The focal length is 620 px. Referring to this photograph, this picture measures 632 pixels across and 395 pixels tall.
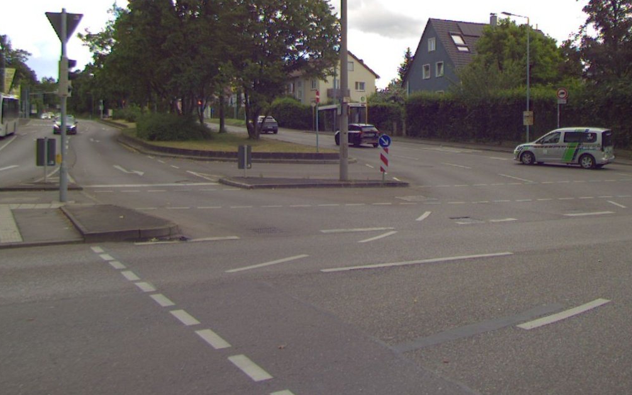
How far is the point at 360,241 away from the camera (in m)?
9.21

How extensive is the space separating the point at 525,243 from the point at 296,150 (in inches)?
821

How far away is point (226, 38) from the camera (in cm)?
3618

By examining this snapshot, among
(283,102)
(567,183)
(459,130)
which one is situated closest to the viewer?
(567,183)

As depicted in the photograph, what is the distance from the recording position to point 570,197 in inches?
636

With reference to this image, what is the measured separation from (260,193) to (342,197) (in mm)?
2236

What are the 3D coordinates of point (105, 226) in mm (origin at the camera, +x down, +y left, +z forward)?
(421, 3274, 9870)

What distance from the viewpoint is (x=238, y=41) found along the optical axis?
35693mm

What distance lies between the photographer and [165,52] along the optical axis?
35.7 metres

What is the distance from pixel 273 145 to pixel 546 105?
63.1 feet

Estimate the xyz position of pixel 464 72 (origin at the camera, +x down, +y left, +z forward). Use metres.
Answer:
(-8.95, -11.08, 45.11)

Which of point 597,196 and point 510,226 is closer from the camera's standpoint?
point 510,226

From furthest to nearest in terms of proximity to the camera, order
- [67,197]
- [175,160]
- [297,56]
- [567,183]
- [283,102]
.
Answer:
[283,102], [297,56], [175,160], [567,183], [67,197]

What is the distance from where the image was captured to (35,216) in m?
11.2

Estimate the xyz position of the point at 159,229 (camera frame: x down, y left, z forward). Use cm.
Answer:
(48, 256, 1036)

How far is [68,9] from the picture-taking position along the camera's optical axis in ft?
45.9

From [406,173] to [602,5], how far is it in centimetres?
1885

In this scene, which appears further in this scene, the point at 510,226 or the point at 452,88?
the point at 452,88

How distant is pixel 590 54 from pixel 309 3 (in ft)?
53.2

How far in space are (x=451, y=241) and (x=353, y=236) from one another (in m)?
1.52

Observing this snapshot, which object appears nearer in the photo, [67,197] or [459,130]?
[67,197]

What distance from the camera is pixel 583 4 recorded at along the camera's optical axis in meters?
33.3

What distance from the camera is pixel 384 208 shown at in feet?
44.2
